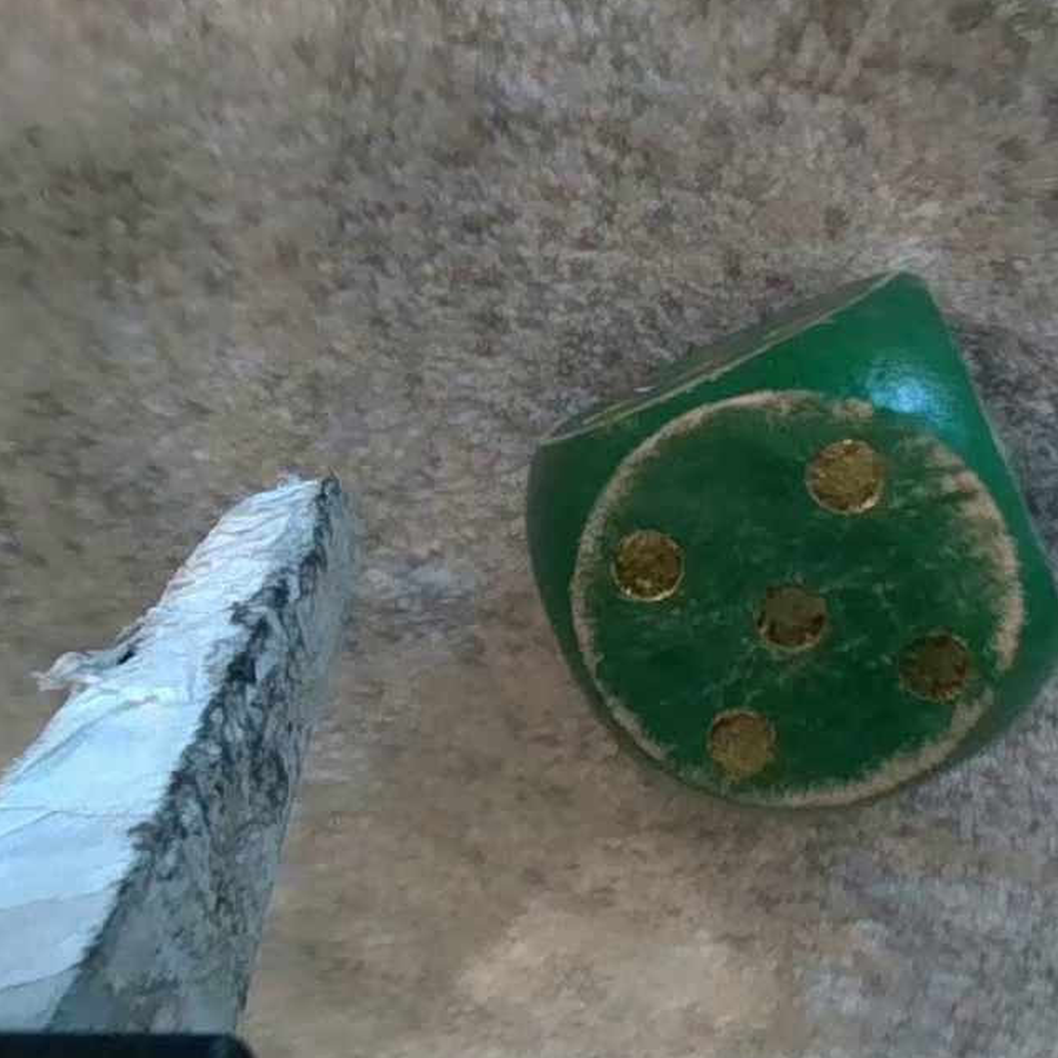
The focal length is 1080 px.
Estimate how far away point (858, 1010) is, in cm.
19.1
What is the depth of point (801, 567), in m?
0.110
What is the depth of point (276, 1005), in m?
0.211
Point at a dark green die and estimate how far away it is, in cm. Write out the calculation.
Position in the image: (793, 553)
Endpoints: (572, 668), (1012, 476)
Span in pixels = √((1012 - 572)² + (668 - 476)²) = 480 px
Actual span ≈ 5.0 cm
Depth = focal length × actual span / span in pixels = 1080 × 5.0 / 480 = 11.2 cm
